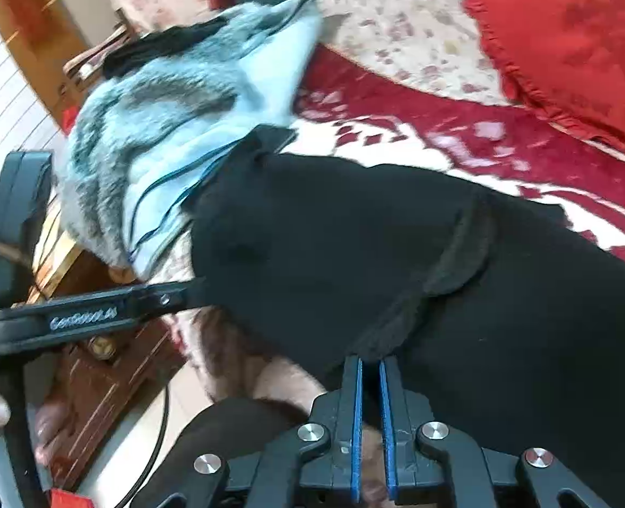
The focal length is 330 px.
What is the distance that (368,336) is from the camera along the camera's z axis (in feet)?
0.50

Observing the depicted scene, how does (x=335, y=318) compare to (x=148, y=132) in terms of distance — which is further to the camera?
(x=148, y=132)

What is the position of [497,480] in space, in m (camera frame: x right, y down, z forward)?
(0.039, 0.049, 0.052)

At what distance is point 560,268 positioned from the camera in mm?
113

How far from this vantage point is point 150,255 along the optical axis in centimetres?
37.6

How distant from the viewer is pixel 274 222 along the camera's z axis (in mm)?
238

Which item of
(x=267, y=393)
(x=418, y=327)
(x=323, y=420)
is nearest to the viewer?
(x=323, y=420)

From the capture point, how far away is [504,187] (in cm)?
20.7

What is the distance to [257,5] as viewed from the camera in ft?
1.54

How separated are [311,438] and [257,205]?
0.689ft

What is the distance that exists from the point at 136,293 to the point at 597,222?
274mm

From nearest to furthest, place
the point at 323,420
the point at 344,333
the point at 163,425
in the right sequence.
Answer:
the point at 323,420, the point at 344,333, the point at 163,425

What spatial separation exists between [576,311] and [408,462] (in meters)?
0.10

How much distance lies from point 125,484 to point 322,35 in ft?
3.72

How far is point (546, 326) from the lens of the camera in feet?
0.35

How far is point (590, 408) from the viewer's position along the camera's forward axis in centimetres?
8.3

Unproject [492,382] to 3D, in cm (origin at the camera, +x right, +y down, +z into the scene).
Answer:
(7.0, 5.0, 11.0)

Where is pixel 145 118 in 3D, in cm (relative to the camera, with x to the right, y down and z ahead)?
(-23.4, -18.6, 38.8)

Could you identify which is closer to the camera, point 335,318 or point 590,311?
point 590,311

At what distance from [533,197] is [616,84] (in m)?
0.20

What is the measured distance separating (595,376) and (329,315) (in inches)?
5.30

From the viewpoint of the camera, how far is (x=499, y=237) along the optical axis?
0.445 ft
